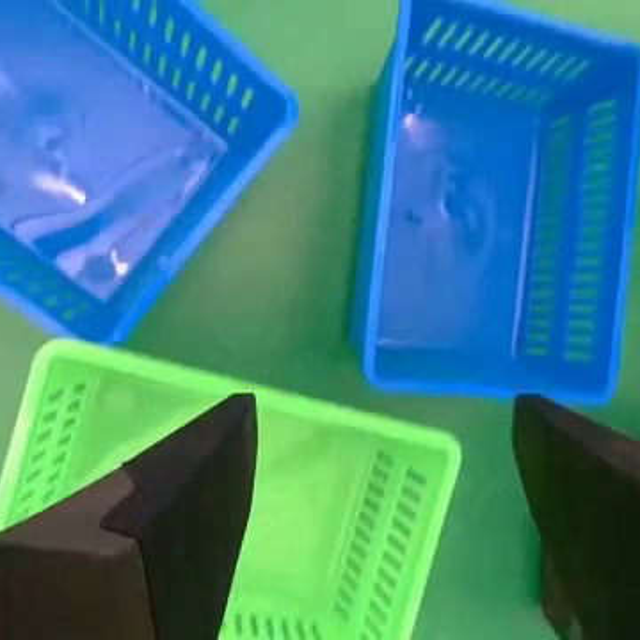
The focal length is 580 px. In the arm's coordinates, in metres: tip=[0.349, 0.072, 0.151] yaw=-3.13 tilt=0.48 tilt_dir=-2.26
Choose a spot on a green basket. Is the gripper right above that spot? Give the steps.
Green basket: pixel (274, 480)
Spot straight below the gripper: (245, 373)
Error right in the picture ~ 0.012 m
Error up in the picture ~ -0.048 m
Picture right, in the arm's axes = (cos(yaw), sin(yaw)) = (cos(-3.13), sin(-3.13)) = (-1.000, -0.012)
Picture up, in the arm's axes = (-sin(yaw), cos(yaw)) = (0.012, -1.000)
Move = error right * picture right + error up * picture up = 0.012 * (-1.000, -0.012) + (-0.048) * (0.012, -1.000) = (-0.013, 0.048) m
New position = tip + move = (0.349, 0.072) + (-0.013, 0.048) = (0.336, 0.120) m
Length of the move = sqrt((-0.013)**2 + 0.048**2) = 0.050 m
Lined up (within 0.02 m)? 0.050 >= 0.02, so no
